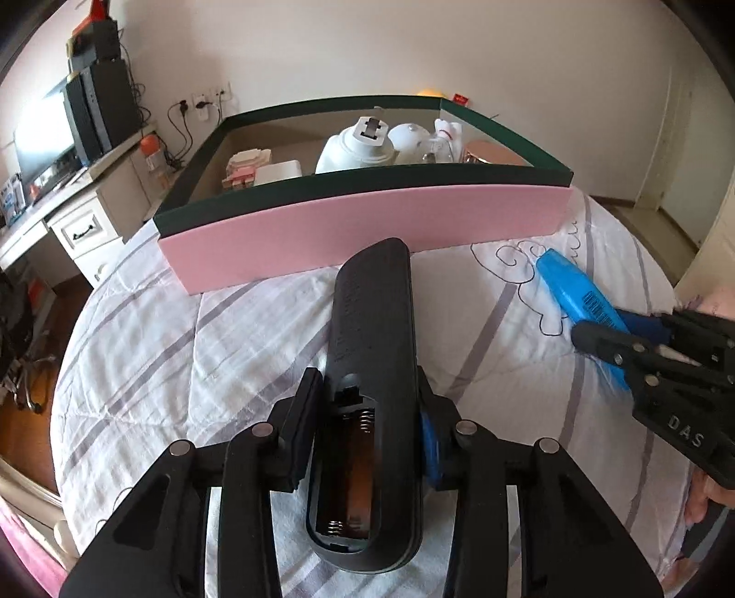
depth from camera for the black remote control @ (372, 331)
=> That's 4.4in.
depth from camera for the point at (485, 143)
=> That's 6.5in.
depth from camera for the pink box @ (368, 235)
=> That's 6.1in.
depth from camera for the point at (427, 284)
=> That's 6.1in.
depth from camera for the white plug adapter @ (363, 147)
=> That's 6.0in.
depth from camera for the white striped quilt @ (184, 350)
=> That's 5.1in.
